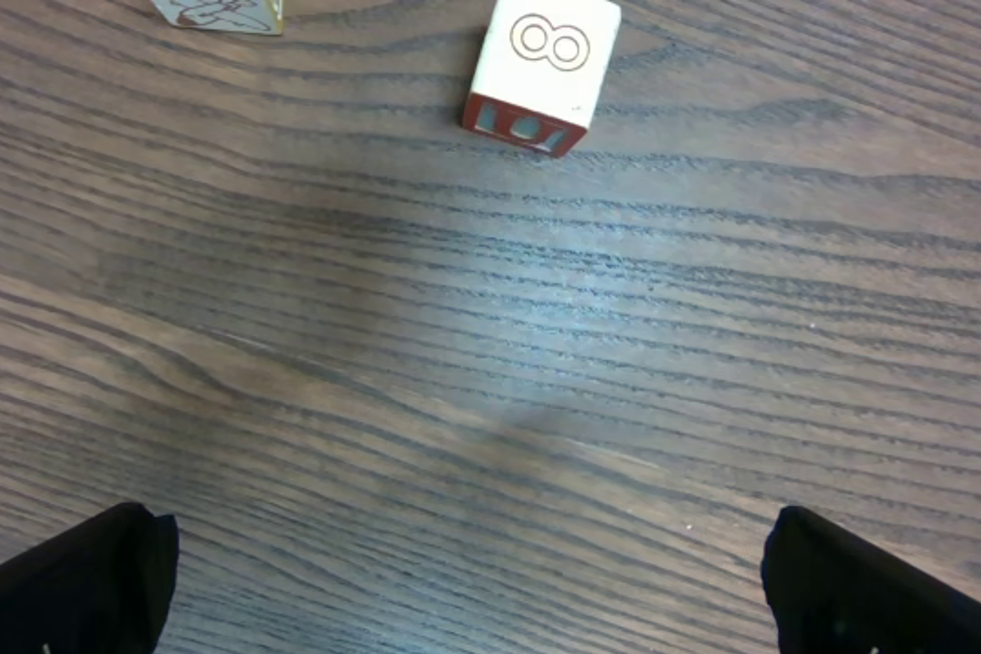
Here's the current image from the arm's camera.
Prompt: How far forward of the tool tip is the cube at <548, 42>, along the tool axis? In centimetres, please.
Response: 9 centimetres.

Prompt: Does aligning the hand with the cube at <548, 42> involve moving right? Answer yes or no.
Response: Yes.

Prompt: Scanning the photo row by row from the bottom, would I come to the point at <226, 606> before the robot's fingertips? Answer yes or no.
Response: Yes.

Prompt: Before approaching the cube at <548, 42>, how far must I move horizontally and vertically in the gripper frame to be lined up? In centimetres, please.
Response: Right: 2 centimetres; up: 7 centimetres.

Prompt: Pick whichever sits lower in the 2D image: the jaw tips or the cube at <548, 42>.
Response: The jaw tips.

